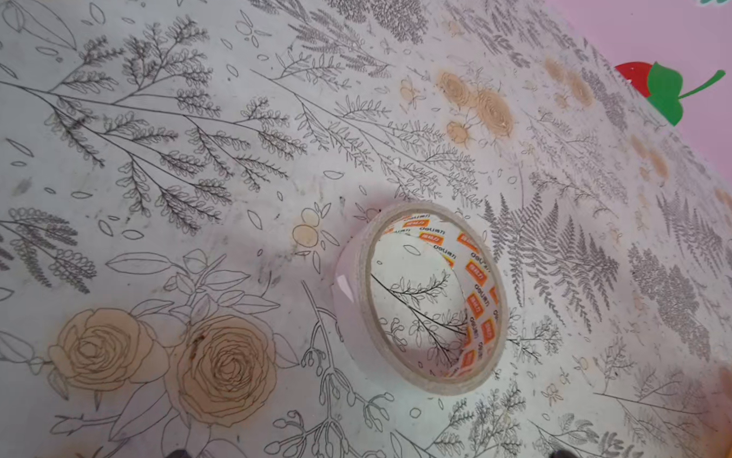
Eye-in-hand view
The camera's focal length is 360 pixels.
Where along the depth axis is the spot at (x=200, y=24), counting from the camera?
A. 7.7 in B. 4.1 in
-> A
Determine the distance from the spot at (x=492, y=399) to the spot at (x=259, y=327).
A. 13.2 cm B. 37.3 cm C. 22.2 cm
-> A
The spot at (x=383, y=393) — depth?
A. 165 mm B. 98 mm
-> A
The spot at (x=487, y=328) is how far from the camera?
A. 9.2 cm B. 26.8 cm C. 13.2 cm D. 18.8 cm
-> D
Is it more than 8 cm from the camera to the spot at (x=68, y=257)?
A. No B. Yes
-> B
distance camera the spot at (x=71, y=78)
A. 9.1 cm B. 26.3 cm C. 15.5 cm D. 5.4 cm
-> C
